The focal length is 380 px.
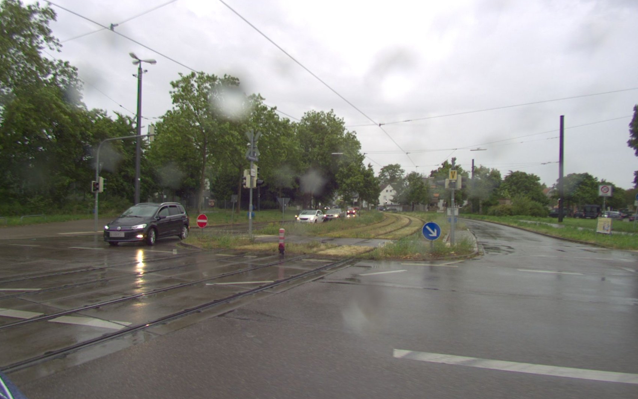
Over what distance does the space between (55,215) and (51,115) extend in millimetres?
8809

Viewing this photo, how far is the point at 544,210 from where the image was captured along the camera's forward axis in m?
61.9

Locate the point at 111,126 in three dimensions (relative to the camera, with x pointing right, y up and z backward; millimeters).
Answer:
(-20047, 6859, -35275)

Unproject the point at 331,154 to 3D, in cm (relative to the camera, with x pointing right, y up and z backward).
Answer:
(188, 643, -5572)

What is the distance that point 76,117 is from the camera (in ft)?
81.9

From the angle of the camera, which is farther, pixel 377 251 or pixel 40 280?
pixel 377 251

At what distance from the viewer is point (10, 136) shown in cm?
2596

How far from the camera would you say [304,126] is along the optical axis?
59221 millimetres

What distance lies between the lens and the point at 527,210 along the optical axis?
59684 mm

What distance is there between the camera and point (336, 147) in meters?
54.5

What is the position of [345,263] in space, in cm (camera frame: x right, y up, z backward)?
(77, -184, -1115)

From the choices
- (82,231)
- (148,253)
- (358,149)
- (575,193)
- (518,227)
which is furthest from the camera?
(575,193)

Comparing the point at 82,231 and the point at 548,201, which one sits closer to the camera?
the point at 82,231

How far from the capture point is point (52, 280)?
24.9 feet

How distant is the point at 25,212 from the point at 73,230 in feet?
29.4

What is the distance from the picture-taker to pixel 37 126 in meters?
22.6

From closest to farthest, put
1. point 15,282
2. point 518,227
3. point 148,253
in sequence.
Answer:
point 15,282
point 148,253
point 518,227

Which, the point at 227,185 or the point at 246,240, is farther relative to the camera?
the point at 227,185

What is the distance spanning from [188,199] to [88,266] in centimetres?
4022

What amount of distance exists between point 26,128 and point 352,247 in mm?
23901

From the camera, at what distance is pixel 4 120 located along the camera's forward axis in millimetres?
27450

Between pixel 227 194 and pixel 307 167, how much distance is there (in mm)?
12488

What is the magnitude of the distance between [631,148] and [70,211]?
1893 inches
